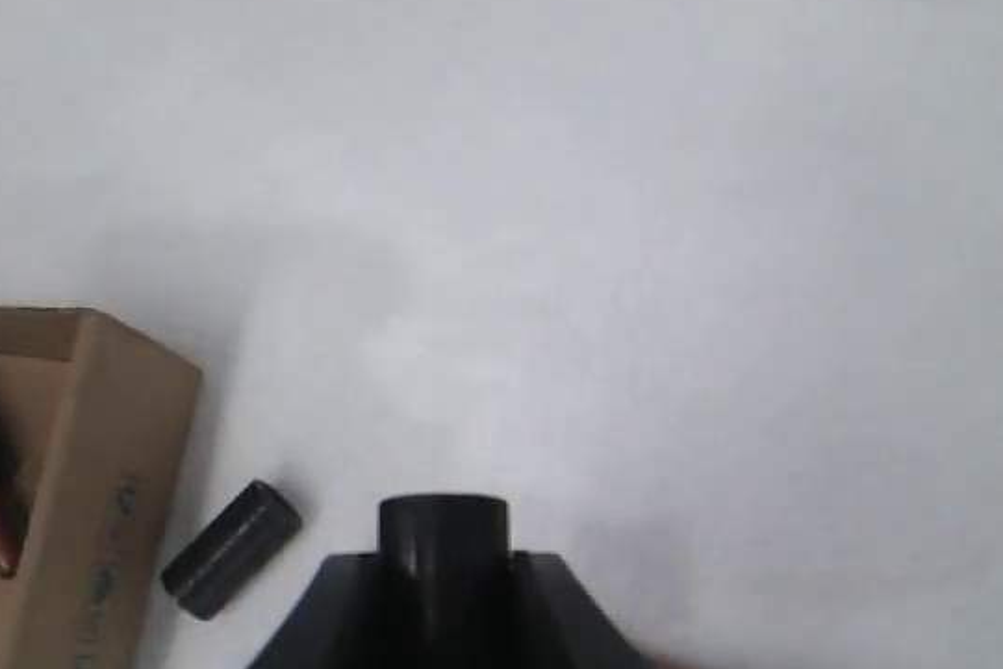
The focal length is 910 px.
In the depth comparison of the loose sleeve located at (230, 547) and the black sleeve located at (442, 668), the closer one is the black sleeve.
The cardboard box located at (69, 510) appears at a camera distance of 20.9 cm.
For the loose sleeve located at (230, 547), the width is 1.8 cm.
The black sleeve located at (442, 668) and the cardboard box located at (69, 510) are 13.3 cm apart.
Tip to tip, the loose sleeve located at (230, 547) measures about 3.7 cm.
